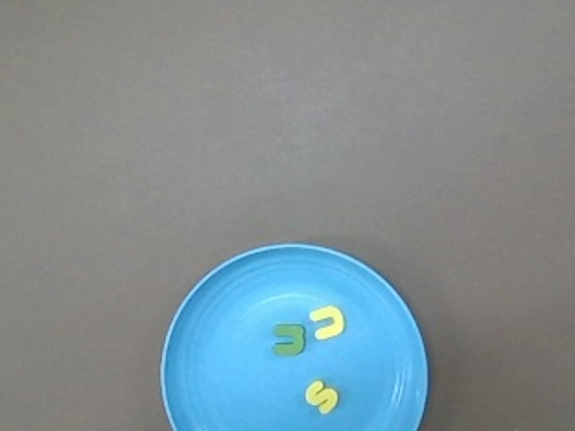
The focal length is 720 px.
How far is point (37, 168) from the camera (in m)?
0.563
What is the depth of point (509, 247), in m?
0.541
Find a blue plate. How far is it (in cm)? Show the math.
Position in the image: (295, 372)
Edges: (163, 376), (426, 376)
Size in pixels = 426 - 163 = 263 px
True size ~ 19.7 cm
Distance from the camera = focal length * true size / size in pixels = 720 * 19.7 / 263 = 53.9 cm
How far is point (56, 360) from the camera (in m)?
0.564
